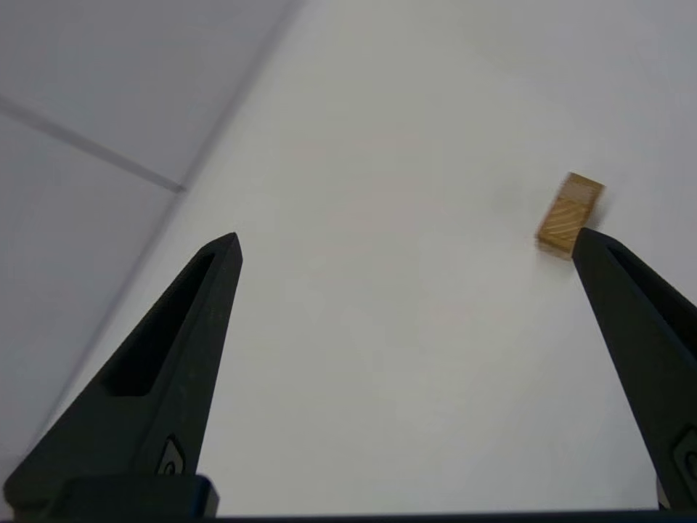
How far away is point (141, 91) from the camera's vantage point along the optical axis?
0.513 m

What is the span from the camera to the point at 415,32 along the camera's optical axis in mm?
517

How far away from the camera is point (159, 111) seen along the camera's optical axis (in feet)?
1.772

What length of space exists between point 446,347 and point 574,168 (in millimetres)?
203

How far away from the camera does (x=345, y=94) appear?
537 millimetres

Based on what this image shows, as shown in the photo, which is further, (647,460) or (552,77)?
(552,77)

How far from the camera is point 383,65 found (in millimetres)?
525

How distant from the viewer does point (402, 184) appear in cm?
48.4

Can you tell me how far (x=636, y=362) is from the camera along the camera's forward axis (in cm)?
9.3

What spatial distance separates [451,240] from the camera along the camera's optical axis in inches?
17.69

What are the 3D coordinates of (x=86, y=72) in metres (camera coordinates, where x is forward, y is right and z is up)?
(0.465, -0.250, 0.181)

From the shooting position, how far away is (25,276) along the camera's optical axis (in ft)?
1.694

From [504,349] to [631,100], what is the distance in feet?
0.835

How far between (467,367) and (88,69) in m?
0.455

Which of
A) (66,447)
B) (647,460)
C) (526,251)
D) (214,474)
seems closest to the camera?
(66,447)

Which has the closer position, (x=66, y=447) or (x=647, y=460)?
(x=66, y=447)

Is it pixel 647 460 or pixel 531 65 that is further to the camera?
pixel 531 65

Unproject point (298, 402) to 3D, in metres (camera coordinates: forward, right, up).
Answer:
(0.481, -0.050, -0.144)

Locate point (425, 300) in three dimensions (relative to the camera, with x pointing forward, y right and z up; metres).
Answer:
(0.447, 0.075, -0.037)

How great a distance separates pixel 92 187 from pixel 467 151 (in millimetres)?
402

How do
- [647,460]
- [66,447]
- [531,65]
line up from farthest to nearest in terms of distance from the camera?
[531,65] > [647,460] > [66,447]

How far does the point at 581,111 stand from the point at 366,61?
242 mm

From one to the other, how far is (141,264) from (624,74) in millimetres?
582
